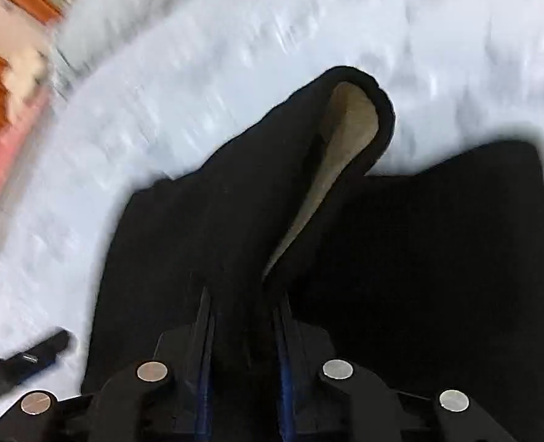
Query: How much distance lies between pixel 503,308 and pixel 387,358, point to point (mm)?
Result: Approximately 60 mm
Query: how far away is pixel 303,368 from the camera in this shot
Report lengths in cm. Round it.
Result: Approximately 8 cm
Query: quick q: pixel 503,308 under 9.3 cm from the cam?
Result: No
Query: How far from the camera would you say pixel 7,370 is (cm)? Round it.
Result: Approximately 20 cm
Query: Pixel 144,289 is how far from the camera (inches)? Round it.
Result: Approximately 12 in
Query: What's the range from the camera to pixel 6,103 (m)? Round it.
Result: Approximately 2.05 m
